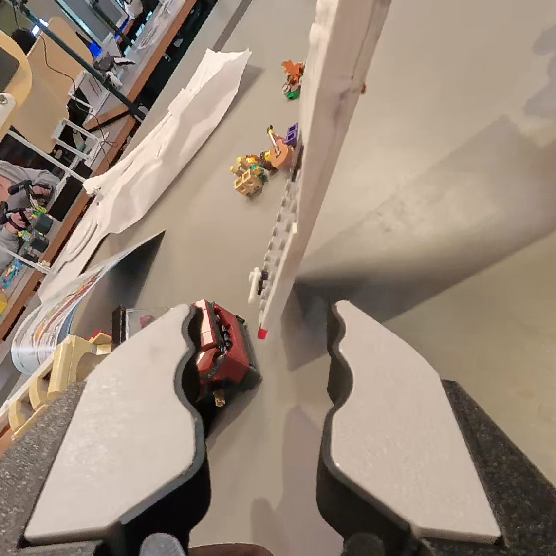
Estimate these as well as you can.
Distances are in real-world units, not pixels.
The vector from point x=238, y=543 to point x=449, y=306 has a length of 13 centimetres.
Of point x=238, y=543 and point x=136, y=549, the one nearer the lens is point x=136, y=549.
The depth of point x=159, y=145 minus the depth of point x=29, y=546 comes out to 48 centimetres.
